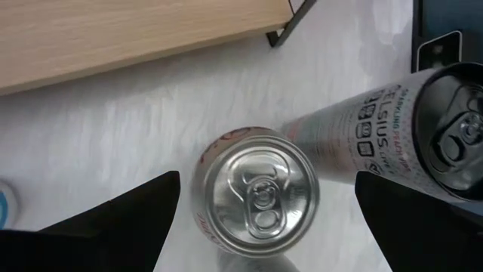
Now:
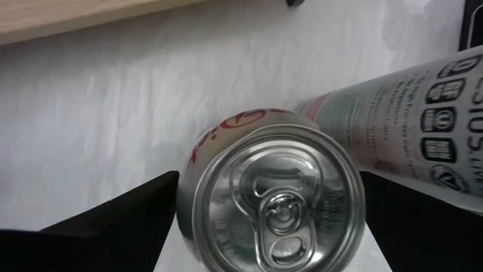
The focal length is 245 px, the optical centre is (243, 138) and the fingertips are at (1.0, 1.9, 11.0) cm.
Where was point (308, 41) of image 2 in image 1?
[289, 74]
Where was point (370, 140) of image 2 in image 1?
[330, 148]
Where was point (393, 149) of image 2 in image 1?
[344, 152]
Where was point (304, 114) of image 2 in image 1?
[287, 131]
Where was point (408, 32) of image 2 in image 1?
[370, 61]
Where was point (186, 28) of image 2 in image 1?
[188, 67]
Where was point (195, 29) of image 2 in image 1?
[196, 68]
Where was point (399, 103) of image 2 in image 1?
[345, 121]
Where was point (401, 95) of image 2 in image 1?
[346, 115]
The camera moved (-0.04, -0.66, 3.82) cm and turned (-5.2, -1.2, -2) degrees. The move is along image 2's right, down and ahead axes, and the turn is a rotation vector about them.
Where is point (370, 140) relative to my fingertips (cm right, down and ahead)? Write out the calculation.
Match in image 1: (330, 148)
Lens distortion: small
Without the rotation = (330, 148) rotated by (5.2, 1.2, 2) degrees = (336, 129)
Parallax in x = 336 − 370 = -34 px
Pixels from centre = 336 − 243 = 93 px
Depth = (focal length × move right − pixels from centre × move ahead) ÷ parallax = (245 × (-0.04) − 93 × 3.82) ÷ (-34) = (-9.8 − 355.26) ÷ (-34) = -365.06 ÷ (-34) = 10.7 cm
Right of the camera = (x − centre x) × depth ÷ focal length = (370 − 243) × 10.7 ÷ 245 = 5.5 cm
Down from the camera = (y − centre y) × depth ÷ focal length = (140 − 138) × 10.7 ÷ 245 = 0.1 cm
Offset = (right, down, depth) − fingertips = (5.5, 0.1, 10.7) − (1.0, 1.9, 11.0) = (4.5, -1.8, -0.3) cm
Would closing now pinch that exact spot? maybe
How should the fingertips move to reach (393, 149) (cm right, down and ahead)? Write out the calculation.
Match in image 1: (344, 152)
Lens distortion: small
Without the rotation = (344, 152) rotated by (5.2, 1.2, 2) degrees = (350, 133)
Parallax in x = 350 − 393 = -43 px
Pixels from centre = 350 − 243 = 107 px
Depth = (focal length × move right − pixels from centre × move ahead) ÷ parallax = (245 × (-0.04) − 107 × 3.82) ÷ (-43) = (-9.8 − 408.74) ÷ (-43) = -418.54 ÷ (-43) = 9.7 cm
Right of the camera = (x − centre x) × depth ÷ focal length = (393 − 243) × 9.7 ÷ 245 = 5.9 cm
Down from the camera = (y − centre y) × depth ÷ focal length = (149 − 138) × 9.7 ÷ 245 = 0.4 cm
Offset = (right, down, depth) − fingertips = (5.9, 0.4, 9.7) − (1.0, 1.9, 11.0) = (4.9, -1.5, -1.3) cm
Would closing now pinch that exact spot? no
